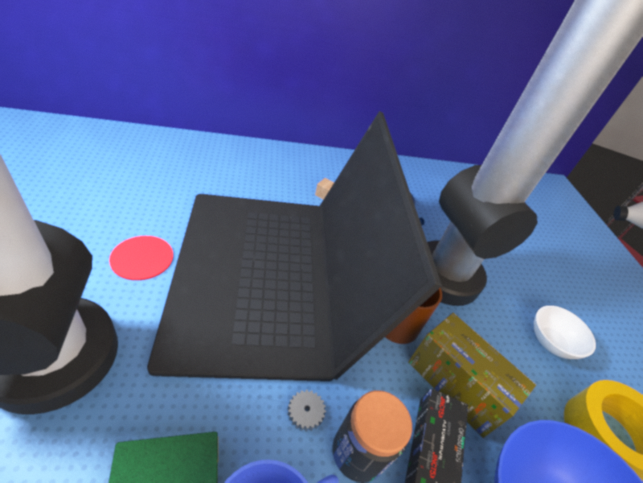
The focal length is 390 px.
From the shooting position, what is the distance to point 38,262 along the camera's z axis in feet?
1.128

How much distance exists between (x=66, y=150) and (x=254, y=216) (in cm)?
40.0

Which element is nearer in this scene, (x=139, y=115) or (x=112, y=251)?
(x=112, y=251)

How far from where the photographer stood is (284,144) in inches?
35.17

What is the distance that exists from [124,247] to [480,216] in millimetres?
528

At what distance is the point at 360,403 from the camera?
15.22 inches

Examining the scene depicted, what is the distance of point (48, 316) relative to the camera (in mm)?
347

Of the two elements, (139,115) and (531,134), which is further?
(139,115)

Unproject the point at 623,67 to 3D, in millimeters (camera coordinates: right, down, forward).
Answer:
(647, -373, 826)

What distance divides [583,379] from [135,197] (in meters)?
0.784

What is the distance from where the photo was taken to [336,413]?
0.479 metres

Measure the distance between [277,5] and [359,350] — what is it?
0.624 metres

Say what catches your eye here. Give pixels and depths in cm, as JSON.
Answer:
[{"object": "box", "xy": [472, 373], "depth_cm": 46.5}, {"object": "block", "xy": [323, 187], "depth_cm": 75.6}, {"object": "jar", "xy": [371, 436], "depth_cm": 36.6}, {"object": "laptop", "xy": [296, 277], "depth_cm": 60.4}]

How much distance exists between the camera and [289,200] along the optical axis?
0.753 metres

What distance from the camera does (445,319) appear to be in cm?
51.6

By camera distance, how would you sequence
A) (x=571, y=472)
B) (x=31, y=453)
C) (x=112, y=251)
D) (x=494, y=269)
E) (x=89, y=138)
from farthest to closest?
1. (x=89, y=138)
2. (x=494, y=269)
3. (x=112, y=251)
4. (x=571, y=472)
5. (x=31, y=453)

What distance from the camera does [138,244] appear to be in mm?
607

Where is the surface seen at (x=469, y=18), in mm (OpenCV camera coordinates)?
(284, -428, 739)
